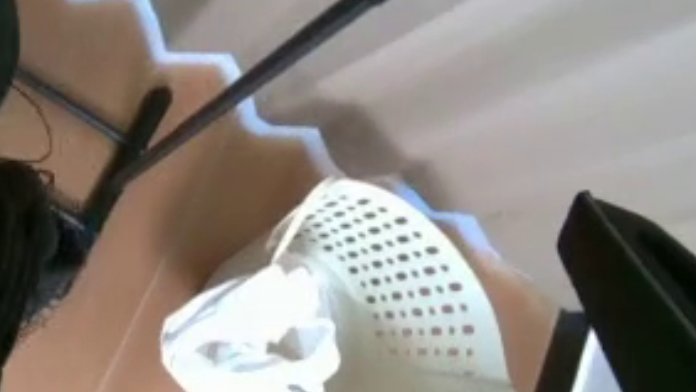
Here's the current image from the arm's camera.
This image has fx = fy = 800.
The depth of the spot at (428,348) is 1.34 meters.
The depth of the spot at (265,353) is 1.02 meters.
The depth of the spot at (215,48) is 1.42 meters.
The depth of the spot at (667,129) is 1.16 meters.
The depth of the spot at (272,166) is 1.49 meters.
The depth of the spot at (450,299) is 1.30 meters.
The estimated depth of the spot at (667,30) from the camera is 1.01 meters.
